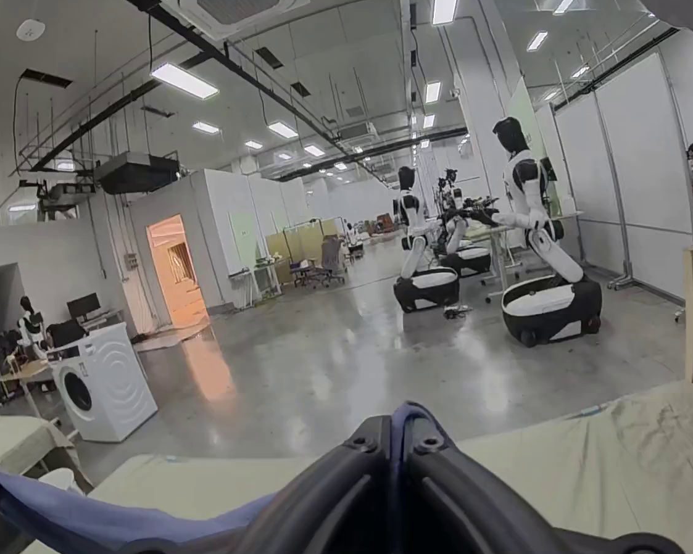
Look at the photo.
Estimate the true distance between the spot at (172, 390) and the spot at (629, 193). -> 15.4 ft
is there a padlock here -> Nope
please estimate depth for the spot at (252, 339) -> 15.4 ft
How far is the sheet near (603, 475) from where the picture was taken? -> 1.7 ft
